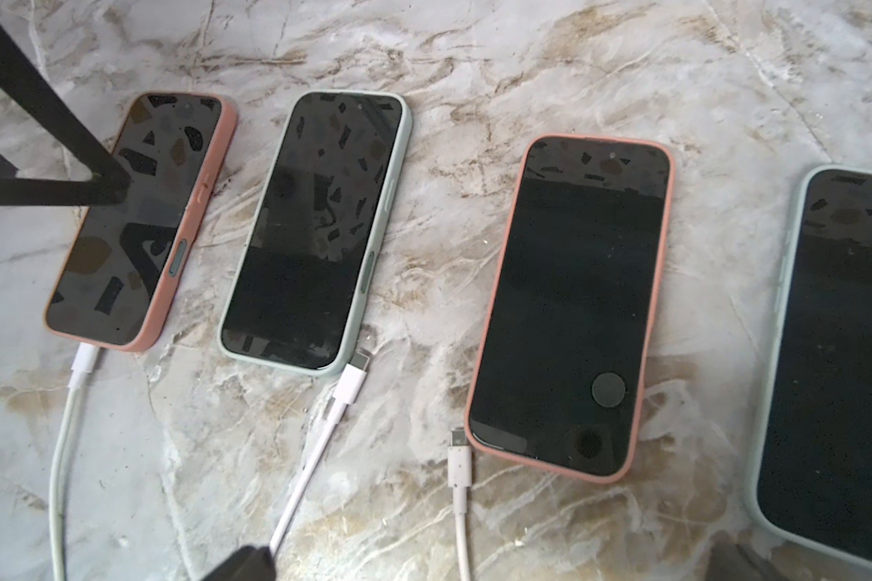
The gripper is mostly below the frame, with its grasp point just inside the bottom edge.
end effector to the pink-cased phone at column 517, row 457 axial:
3.4 inches.
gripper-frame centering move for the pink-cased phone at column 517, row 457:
Right by 0.3 inches / down by 2.1 inches.
